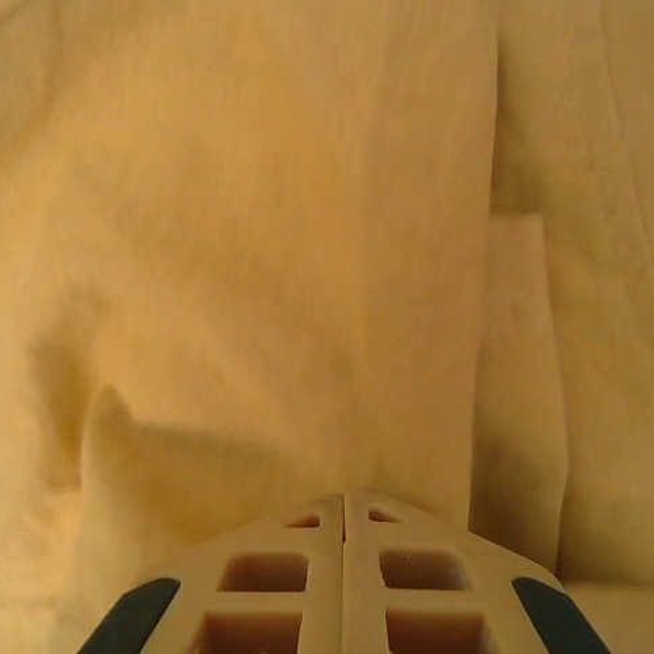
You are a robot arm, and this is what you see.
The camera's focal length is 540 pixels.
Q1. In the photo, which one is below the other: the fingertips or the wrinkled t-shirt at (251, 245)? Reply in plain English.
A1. The fingertips appear below the wrinkled t-shirt at (251, 245) in the photo.

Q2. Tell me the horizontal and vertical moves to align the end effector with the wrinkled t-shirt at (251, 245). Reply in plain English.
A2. In the wrist camera view, aligning the jaws with the wrinkled t-shirt at (251, 245) takes a move of 1.9cm to the left and 3.9cm up.

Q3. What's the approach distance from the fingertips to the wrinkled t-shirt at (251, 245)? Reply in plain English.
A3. In the gripper's forward direction, the gap from the tips to the wrinkled t-shirt at (251, 245) measures 3.2cm.

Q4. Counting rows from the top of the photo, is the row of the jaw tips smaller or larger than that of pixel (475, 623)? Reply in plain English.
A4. The row number is smaller for the jaw tips.

